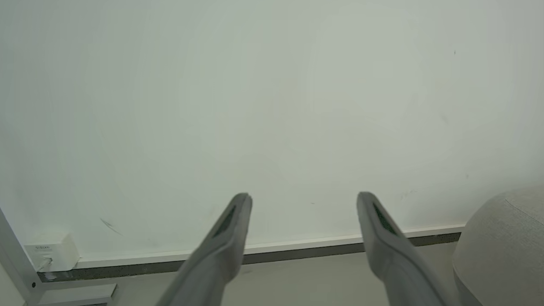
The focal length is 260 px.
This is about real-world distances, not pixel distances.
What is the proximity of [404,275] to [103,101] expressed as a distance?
0.68 m

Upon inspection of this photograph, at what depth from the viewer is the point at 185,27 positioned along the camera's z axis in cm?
56.5

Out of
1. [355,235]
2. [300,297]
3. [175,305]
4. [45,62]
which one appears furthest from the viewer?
[355,235]

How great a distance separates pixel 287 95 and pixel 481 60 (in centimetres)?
50.0

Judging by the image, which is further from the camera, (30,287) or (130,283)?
(130,283)

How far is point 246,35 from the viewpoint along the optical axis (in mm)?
577

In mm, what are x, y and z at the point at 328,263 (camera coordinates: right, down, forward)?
(178, 345, 776)

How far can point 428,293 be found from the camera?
56mm

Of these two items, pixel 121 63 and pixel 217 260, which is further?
pixel 121 63

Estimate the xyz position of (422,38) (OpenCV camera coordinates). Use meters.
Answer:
(0.350, -0.267, 0.598)

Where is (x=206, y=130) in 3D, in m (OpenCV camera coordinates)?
(-0.151, -0.052, 0.639)

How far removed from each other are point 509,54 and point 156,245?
3.503 ft

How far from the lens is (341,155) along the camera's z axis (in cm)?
68.8

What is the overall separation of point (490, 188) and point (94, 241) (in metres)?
1.19

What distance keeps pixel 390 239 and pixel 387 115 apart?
65.1 centimetres

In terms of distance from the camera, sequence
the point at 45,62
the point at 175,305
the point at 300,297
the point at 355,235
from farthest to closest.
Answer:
the point at 355,235 → the point at 300,297 → the point at 45,62 → the point at 175,305

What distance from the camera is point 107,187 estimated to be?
0.67 metres

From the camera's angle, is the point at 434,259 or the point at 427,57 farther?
the point at 434,259

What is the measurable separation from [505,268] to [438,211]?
1.161 feet

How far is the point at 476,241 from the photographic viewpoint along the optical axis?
51.8 centimetres

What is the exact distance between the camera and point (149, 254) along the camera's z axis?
2.446ft

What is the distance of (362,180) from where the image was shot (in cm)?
72.0

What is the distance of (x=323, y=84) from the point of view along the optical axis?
2.036 ft
